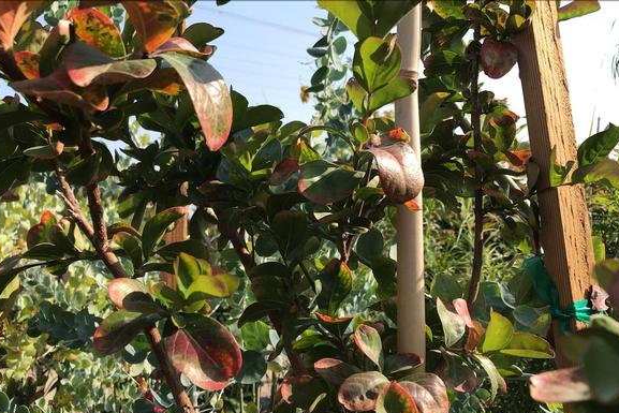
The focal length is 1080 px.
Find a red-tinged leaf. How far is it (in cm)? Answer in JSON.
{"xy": [205, 97], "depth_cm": 71.7}
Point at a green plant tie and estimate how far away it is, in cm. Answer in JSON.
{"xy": [554, 295], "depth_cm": 94.2}
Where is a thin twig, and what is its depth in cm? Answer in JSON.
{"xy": [479, 178], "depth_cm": 94.3}
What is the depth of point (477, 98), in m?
0.966
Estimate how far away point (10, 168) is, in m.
0.833
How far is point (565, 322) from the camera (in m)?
0.932
